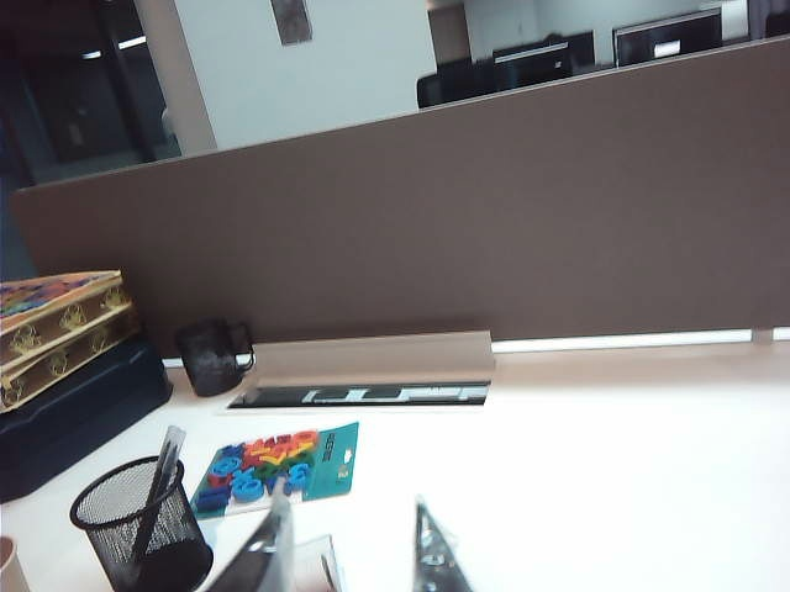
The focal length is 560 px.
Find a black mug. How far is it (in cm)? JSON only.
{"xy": [206, 348], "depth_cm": 82.9}
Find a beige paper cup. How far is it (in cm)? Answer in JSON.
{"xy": [9, 561], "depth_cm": 41.5}
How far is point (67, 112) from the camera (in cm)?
306.0
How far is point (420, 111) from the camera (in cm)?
68.0
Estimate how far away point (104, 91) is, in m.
2.99
